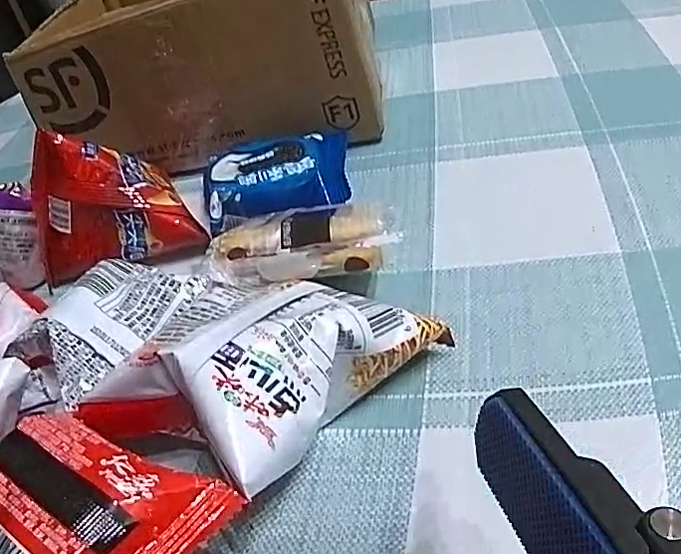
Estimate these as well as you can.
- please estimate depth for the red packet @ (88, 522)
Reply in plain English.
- Around 0.146 m.
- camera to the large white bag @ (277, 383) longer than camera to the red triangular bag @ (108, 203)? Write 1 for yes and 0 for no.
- 0
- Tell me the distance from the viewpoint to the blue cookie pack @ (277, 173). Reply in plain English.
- 0.308 m.
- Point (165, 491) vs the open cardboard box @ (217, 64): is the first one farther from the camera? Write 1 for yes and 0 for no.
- 0
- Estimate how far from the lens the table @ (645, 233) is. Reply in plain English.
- The camera is 0.257 m from the table @ (645, 233).
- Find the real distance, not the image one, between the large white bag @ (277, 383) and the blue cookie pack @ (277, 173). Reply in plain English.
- ~0.150 m
